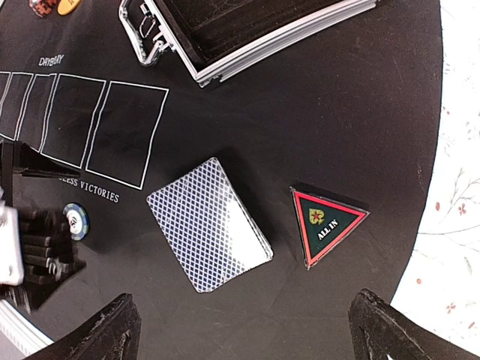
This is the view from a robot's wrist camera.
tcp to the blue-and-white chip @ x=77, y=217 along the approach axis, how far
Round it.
roughly 13 centimetres
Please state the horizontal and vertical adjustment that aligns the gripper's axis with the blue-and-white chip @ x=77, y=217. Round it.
17 centimetres to the left, 5 centimetres down
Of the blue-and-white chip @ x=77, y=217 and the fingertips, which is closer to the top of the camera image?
the blue-and-white chip @ x=77, y=217
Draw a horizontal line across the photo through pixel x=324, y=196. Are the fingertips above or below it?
below
